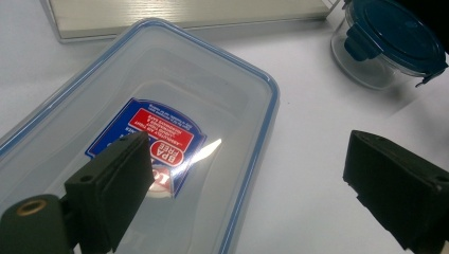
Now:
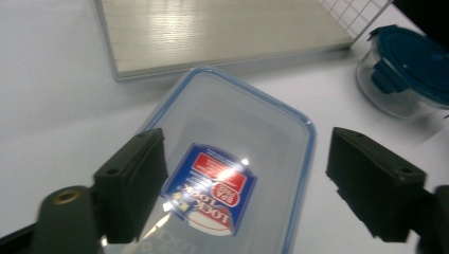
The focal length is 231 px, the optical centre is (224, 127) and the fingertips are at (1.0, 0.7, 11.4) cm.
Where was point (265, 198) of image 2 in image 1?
[214, 158]
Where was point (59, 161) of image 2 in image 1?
out of view
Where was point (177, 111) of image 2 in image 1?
[116, 65]
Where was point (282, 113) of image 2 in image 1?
[241, 71]
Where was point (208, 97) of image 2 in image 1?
[156, 52]
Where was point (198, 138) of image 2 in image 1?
[139, 93]
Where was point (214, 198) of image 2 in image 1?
[153, 157]
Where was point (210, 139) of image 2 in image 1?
[153, 95]
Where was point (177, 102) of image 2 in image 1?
[118, 55]
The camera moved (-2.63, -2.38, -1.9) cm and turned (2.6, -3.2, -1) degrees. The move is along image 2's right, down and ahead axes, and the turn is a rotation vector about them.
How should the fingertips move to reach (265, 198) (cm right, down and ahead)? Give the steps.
In image 1: (214, 158)
Lens distortion: small
Corrected for the turn = (214, 158) rotated by (-2.6, 3.2, 1) degrees = (226, 169)
Disparity in x = 226 - 265 = -39 px
Pixels from centre = 226 - 224 = 2 px
Depth = (focal length · move right - pixels from centre · move ahead) / disparity = (231 · (-2.63) - 2 · (-1.9)) / (-39) = (-607.53 - (-3.8)) / (-39) = -603.73 / (-39) = 15.5 cm
Right of the camera = (x - centre x) · depth / focal length = (265 - 224) · 15.5 / 231 = 2.8 cm
Down from the camera = (y - centre y) · depth / focal length = (198 - 127) · 15.5 / 231 = 4.8 cm
Offset = (right, down, depth) - fingertips = (2.8, 4.8, 15.5) - (1.0, 0.7, 11.4) = (1.8, 4.1, 4.1) cm
If I closed now, would that point be between the fingertips? no
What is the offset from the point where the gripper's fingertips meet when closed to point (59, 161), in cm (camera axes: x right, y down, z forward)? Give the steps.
In image 1: out of view, so can't triangulate
Estimated depth ≈ 19.9 cm
Right of the camera ≈ -14.4 cm
Down from the camera ≈ 3.0 cm
Offset = (right, down, depth) - fingertips = (-14.4, 3.0, 19.9) - (1.0, 0.7, 11.4) = (-15.4, 2.3, 8.5) cm
If I closed now, would that point be between the fingertips? no
